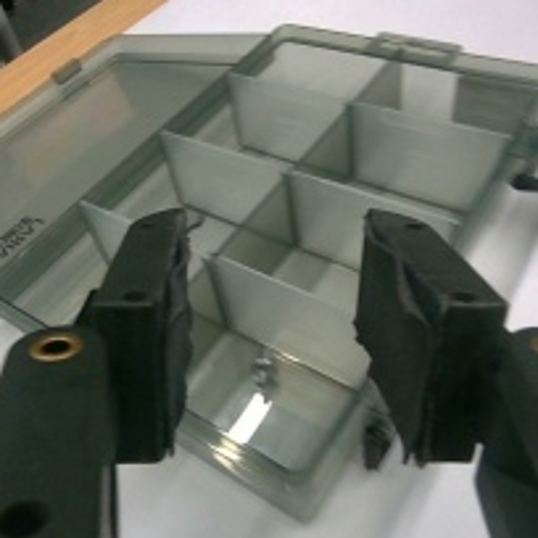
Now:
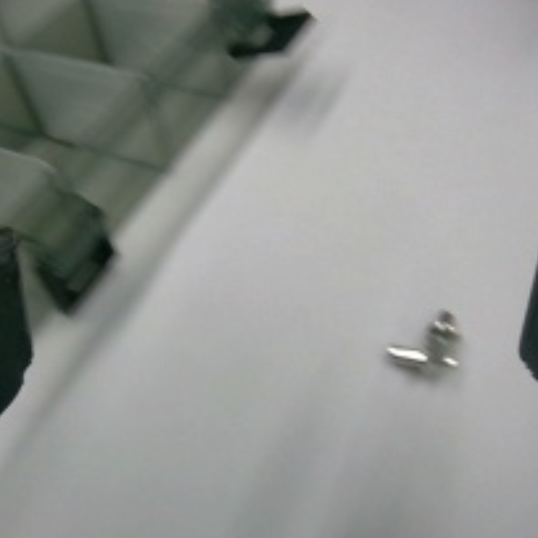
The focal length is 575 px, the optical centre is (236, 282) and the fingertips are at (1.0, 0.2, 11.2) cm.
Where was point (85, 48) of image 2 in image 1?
[339, 159]
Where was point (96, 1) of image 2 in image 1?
[358, 113]
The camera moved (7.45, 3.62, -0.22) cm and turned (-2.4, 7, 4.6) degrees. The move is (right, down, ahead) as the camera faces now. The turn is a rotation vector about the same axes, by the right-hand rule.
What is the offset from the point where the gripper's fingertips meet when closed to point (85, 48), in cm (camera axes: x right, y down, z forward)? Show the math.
Match in image 1: (339, 159)
Lens distortion: small
Corrected for the turn = (339, 159) rotated by (2.4, -7, -4.6) degrees = (257, 130)
Shift in x = 257 - 85 = 172 px
Pixels from centre = 257 - 236 = 21 px
Depth = (focal length * move right - pixels from centre * move ahead) / shift = (575 * 7.45 - 21 * (-0.22)) / 172 = (4283.75 - (-4.62)) / 172 = 4288.37 / 172 = 24.9 cm
Right of the camera = (x - centre x) * depth / focal length = (85 - 236) * 24.9 / 575 = -6.5 cm
Down from the camera = (y - centre y) * depth / focal length = (48 - 282) * 24.9 / 575 = -10.1 cm
From the fingertips = (right, down, depth) - fingertips = (-6.5, -10.1, 24.9) - (1.0, 0.2, 11.2) = (-7.5, -10.3, 13.7) cm
Would closing now pinch that exact spot? no
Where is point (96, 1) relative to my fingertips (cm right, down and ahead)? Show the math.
Match in image 1: (358, 113)
Lens distortion: small
Corrected for the turn = (358, 113) rotated by (2.4, -7, -4.6) degrees = (273, 83)
Shift in x = 273 - 96 = 177 px
Pixels from centre = 273 - 236 = 37 px
Depth = (focal length * move right - pixels from centre * move ahead) / shift = (575 * 7.45 - 37 * (-0.22)) / 177 = (4283.75 - (-8.14)) / 177 = 4291.89 / 177 = 24.2 cm
Right of the camera = (x - centre x) * depth / focal length = (96 - 236) * 24.2 / 575 = -5.9 cm
Down from the camera = (y - centre y) * depth / focal length = (1 - 282) * 24.2 / 575 = -11.8 cm
From the fingertips = (right, down, depth) - fingertips = (-5.9, -11.8, 24.2) - (1.0, 0.2, 11.2) = (-6.9, -12.0, 13.0) cm
Would closing now pinch that exact spot? no
